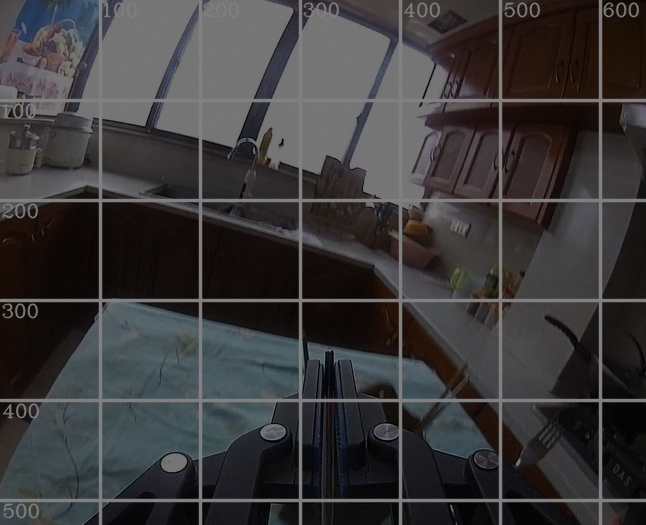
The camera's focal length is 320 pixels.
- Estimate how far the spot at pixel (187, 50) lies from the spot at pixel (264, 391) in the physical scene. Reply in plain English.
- 2.04m
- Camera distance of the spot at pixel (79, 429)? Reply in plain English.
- Depth: 0.27m.
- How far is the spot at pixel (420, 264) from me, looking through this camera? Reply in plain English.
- 1.74m, roughly.
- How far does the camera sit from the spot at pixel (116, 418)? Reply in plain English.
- I'd estimate 0.32m.
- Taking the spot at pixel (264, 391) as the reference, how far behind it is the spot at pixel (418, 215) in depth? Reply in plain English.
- Just about 1.50m.
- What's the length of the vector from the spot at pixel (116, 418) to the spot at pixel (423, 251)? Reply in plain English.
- That's roughly 1.63m.
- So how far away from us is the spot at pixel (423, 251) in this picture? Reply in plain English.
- 1.72m or so.
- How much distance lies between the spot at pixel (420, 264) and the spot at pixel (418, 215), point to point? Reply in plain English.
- Just about 0.39m.
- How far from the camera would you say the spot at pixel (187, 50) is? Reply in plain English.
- Looks like 1.64m.
